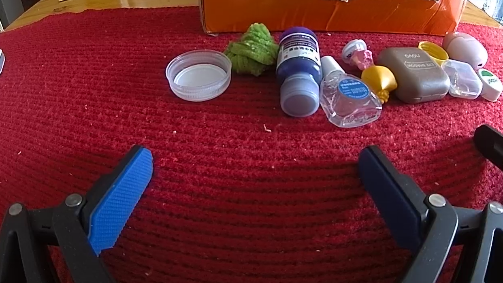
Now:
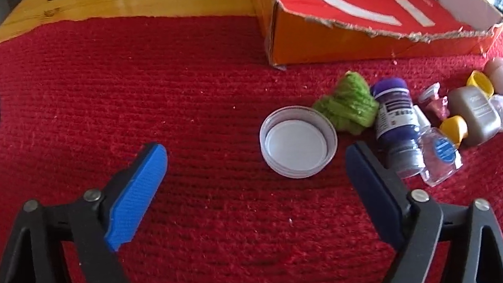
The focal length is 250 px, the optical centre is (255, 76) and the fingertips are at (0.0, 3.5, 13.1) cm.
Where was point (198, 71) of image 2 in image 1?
[150, 38]
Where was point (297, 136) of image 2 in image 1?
[203, 73]
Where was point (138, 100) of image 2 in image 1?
[101, 54]
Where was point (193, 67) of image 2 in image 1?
[147, 36]
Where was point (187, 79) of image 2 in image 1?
[139, 42]
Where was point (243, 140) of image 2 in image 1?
[162, 76]
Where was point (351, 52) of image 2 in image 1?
[273, 18]
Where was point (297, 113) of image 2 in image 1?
[207, 57]
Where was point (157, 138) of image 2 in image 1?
[103, 74]
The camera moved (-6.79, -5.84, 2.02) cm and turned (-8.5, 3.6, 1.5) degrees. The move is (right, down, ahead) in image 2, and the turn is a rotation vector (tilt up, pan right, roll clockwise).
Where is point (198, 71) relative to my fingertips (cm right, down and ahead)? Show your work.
Match in image 1: (150, 38)
Lens distortion: too large to triangulate
Depth ≈ 17.5 cm
Right of the camera = (x − centre x) × depth ÷ focal length = (198 − 255) × 17.5 ÷ 250 = -4.0 cm
Down from the camera = (y − centre y) × depth ÷ focal length = (71 − 76) × 17.5 ÷ 250 = -0.3 cm
From the fingertips = (right, down, depth) − fingertips = (-4.0, -0.3, 17.5) − (0.0, 3.5, 13.1) = (-4.0, -3.8, 4.4) cm
Between the fingers? no
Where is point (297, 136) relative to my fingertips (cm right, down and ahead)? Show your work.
Match in image 1: (203, 73)
Lens distortion: small
Without the rotation = (203, 73) rotated by (8.5, -3.6, -1.5) degrees = (185, 37)
Shift in x = 185 − 297 = -112 px
Pixels from centre = 185 − 255 = -70 px
Depth = (focal length × move right − pixels from centre × move ahead) ÷ shift = (250 × (-6.79) − (-70) × 2.02) ÷ (-112) = (-1697.5 − (-141.4)) ÷ (-112) = -1556.1 ÷ (-112) = 13.9 cm
Right of the camera ≈ 2.4 cm
Down from the camera ≈ 3.5 cm
From the fingertips = (right, down, depth) − fingertips = (2.4, 3.5, 13.9) − (0.0, 3.5, 13.1) = (2.4, 0.0, 0.8) cm
Between the fingers? maybe
